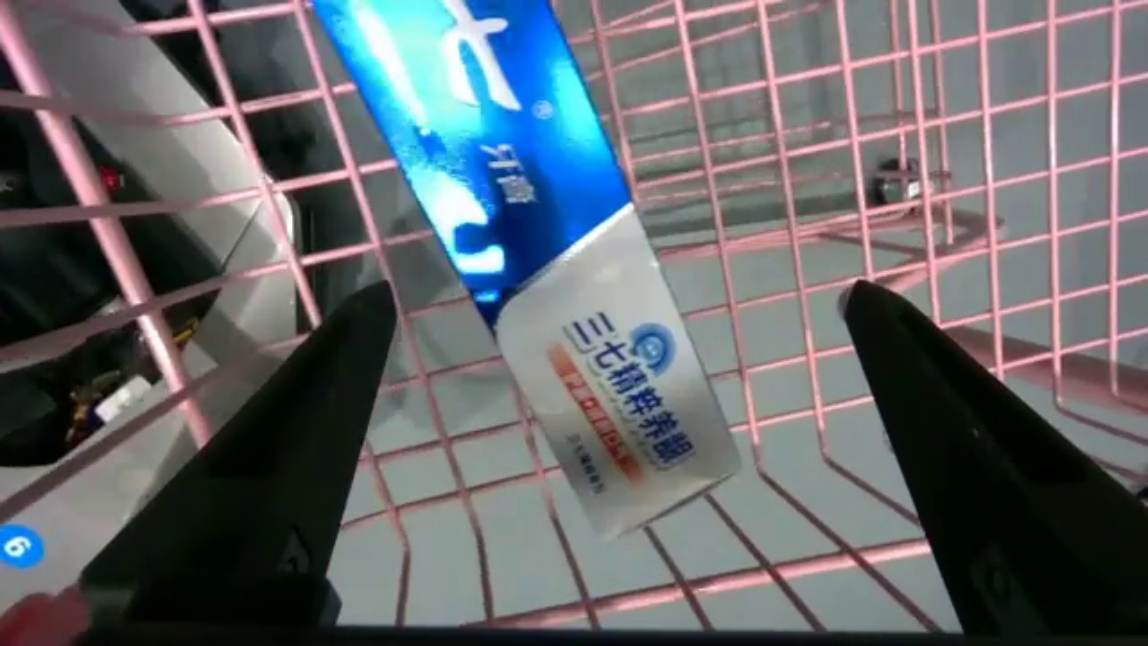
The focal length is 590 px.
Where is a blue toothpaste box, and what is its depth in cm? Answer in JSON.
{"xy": [460, 63], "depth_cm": 12.6}
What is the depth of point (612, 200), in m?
0.14
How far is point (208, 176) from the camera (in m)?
0.52
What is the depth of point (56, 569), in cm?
64.7
